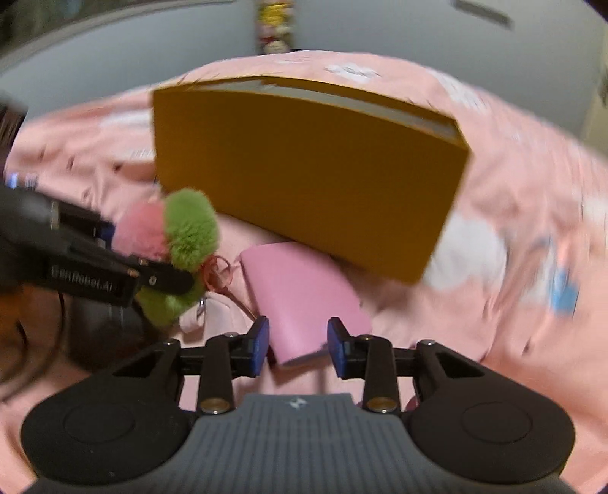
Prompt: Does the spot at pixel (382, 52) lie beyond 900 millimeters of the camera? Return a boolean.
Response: true

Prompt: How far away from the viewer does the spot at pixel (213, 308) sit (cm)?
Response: 19.5 centimeters

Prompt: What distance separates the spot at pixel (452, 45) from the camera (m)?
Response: 1.331 meters

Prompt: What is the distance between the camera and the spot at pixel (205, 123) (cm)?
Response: 22.2 centimeters

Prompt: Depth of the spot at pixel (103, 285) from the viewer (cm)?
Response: 11.4 centimeters

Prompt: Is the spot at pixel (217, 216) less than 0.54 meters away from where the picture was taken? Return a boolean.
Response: true

